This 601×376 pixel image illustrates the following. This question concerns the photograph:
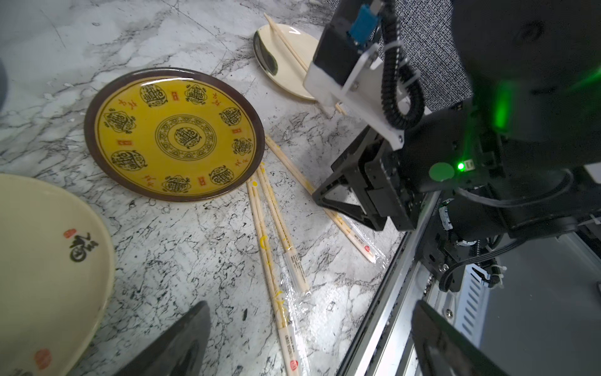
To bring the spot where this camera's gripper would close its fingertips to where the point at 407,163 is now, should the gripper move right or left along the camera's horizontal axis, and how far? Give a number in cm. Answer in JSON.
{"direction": "right", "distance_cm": 7.5}

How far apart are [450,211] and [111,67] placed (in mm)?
439

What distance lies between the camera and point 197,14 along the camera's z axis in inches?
11.45

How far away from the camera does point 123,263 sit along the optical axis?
156 mm

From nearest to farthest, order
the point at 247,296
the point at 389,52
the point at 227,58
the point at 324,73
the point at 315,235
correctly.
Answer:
the point at 389,52, the point at 324,73, the point at 247,296, the point at 315,235, the point at 227,58

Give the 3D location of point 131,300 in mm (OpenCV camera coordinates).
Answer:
(-126, 72, 149)

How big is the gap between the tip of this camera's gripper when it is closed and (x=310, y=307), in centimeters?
11.3

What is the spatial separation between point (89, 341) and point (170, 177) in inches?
4.51

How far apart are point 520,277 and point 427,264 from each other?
0.703 ft

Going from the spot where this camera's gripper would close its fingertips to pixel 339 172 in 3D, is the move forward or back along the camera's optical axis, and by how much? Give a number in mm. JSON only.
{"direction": "forward", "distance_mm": 81}

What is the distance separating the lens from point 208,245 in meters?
0.18

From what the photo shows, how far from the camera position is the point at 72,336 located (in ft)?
0.42

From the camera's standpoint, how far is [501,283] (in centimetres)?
31.3

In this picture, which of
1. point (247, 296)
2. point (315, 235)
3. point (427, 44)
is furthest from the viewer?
point (427, 44)

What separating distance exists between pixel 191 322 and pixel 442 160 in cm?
16.3

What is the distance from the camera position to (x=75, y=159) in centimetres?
17.0

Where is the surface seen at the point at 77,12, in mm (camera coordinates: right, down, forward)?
(-242, -177, 222)

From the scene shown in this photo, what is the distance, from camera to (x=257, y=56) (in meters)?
0.28

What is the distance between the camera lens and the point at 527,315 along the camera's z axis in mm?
313

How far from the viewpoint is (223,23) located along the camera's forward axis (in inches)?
11.94

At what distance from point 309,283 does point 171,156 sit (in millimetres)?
174

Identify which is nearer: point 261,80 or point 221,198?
point 221,198

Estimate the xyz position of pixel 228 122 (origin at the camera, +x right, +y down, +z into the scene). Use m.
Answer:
(-0.088, -0.073, 0.236)

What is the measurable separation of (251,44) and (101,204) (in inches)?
10.63

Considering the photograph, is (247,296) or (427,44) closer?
(247,296)

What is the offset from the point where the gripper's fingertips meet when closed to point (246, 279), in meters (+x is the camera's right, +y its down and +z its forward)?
(-0.054, 0.021, 0.089)

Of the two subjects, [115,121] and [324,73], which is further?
[115,121]
